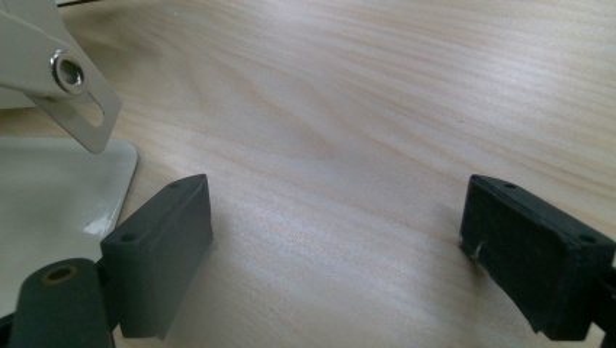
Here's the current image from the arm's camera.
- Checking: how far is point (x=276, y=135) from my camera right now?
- Approximately 12.1 centimeters.
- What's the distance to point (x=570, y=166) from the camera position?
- Approximately 11.4 centimeters.
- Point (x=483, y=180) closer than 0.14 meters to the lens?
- Yes.
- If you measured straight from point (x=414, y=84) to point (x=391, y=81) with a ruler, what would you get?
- Approximately 1.0 centimeters.
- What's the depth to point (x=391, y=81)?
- Approximately 13.4 centimeters.
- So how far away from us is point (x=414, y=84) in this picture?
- Approximately 13.3 centimeters.
